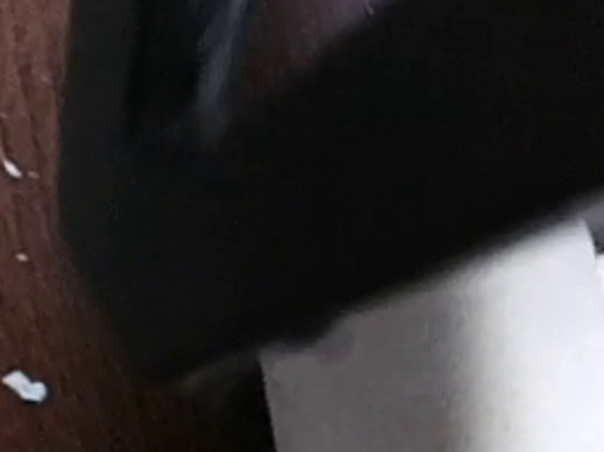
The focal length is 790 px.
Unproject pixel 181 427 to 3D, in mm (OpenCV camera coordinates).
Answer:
(-15, 24, 93)

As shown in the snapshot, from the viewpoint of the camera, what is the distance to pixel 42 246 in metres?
0.086

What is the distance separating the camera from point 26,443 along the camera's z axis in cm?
8.3

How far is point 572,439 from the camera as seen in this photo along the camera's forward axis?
72 millimetres

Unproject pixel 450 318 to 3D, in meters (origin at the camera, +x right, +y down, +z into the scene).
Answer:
(0.013, 0.008, 0.066)

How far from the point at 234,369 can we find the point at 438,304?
40 mm

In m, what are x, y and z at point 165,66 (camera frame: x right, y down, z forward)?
(-0.008, -0.009, 0.046)

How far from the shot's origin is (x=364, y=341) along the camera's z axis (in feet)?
0.227

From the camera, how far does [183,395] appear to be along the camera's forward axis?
9.4 centimetres

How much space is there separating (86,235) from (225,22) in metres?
0.018

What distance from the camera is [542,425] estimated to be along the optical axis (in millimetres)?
70

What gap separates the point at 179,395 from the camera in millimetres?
94

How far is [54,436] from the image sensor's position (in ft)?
0.279

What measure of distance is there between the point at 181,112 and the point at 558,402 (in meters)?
0.047

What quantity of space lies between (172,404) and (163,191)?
0.053 metres

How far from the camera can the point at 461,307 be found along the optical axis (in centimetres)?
6.6

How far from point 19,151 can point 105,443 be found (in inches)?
1.36

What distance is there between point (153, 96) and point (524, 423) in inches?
1.77
